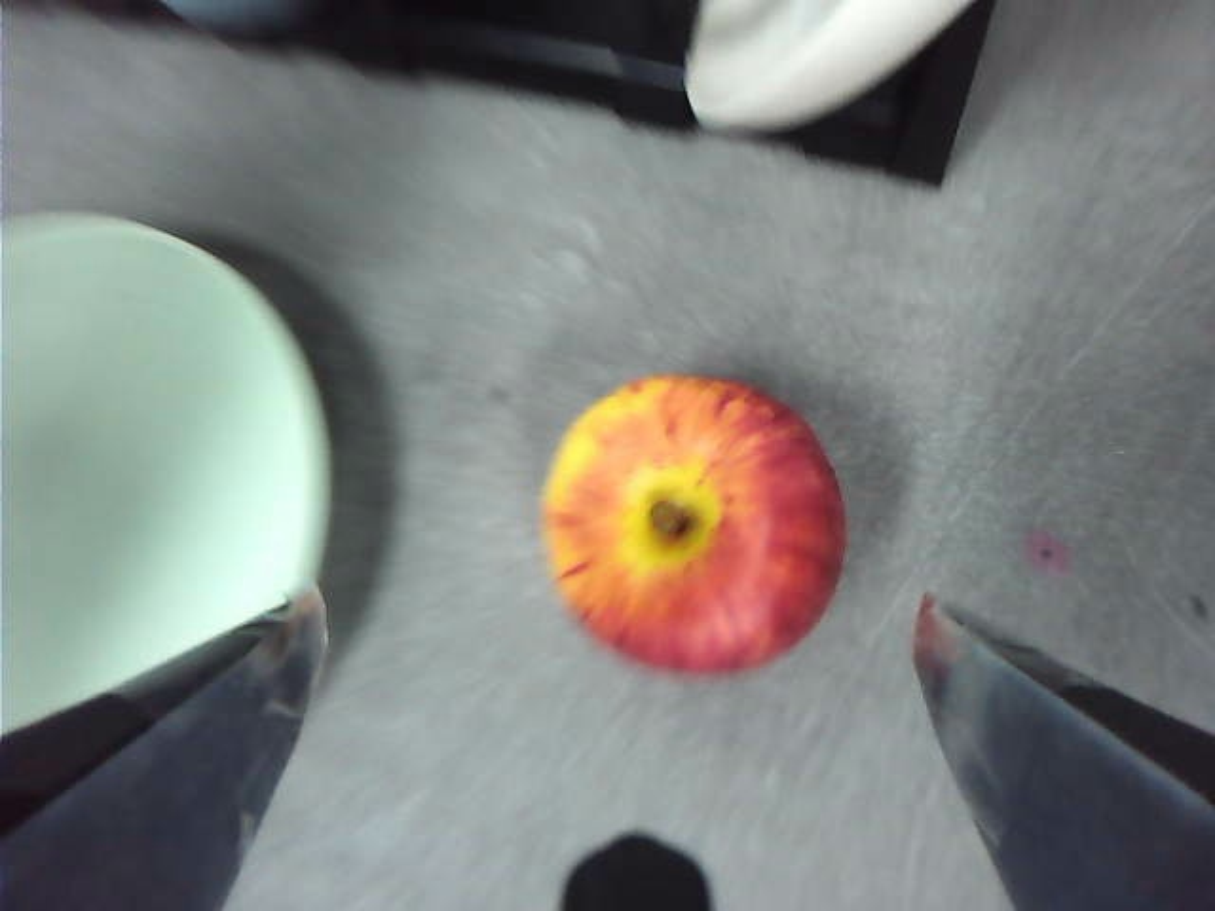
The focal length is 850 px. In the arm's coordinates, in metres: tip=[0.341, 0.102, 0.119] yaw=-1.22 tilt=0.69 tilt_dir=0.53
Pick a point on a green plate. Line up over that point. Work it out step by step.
Green plate: pixel (166, 450)
Where the gripper would land: (654, 645)
Offset right in the picture ≈ -0.164 m
Offset up in the picture ≈ 0.067 m
Picture right, in the arm's axes = (cos(yaw), sin(yaw)) = (cos(-1.22), sin(-1.22)) = (0.344, -0.939)
Picture up, in the arm's axes = (-sin(yaw), cos(yaw)) = (0.939, 0.344)
Move = offset right × picture right + offset up × picture up = -0.164 × (0.344, -0.939) + 0.067 × (0.939, 0.344) = (0.006, 0.177) m
Target = tip + move = (0.341, 0.102) + (0.006, 0.177) = (0.347, 0.279) m
Distance to move = √(0.006² + 0.177²) = 0.177 m
Lined up to begin with (within 0.02 m)? 0.177 ≥ 0.02, so no
